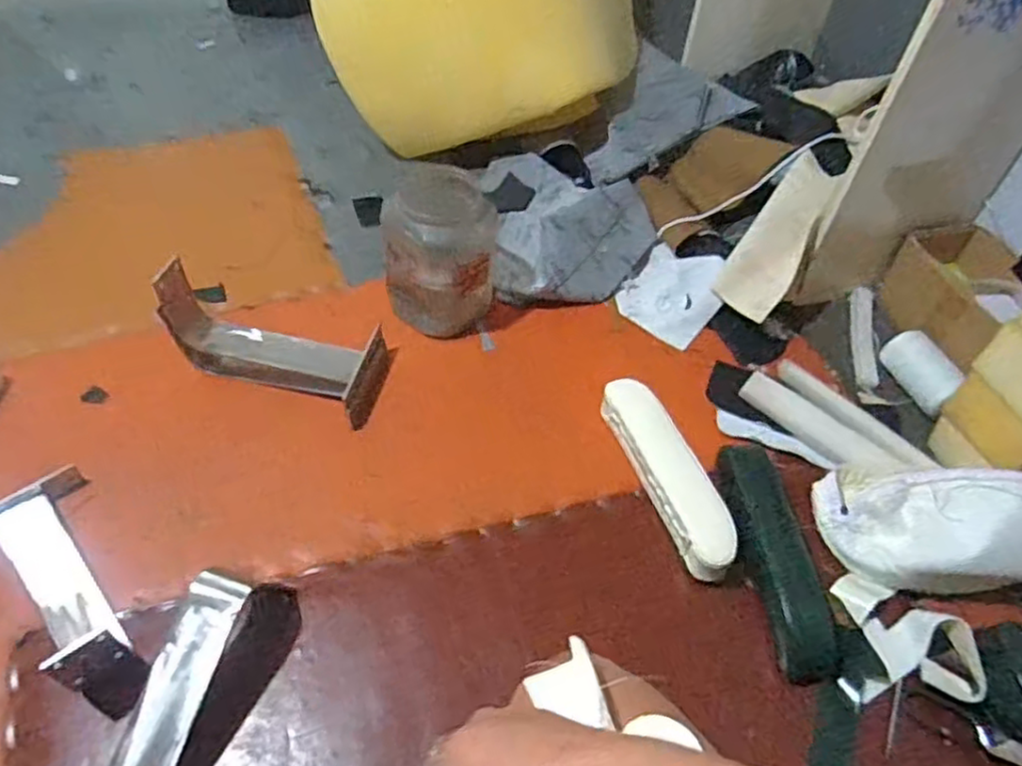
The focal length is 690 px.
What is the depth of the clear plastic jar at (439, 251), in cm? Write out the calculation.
Opposite edges: (438, 164), (439, 339)
Real span ~ 25.8 cm
Span in the image = sqrt((439 - 438)**2 + (339 - 164)**2) = 175 px
Depth = focal length * real span / span in the image = 690 * 25.8 / 175 = 101.7 cm
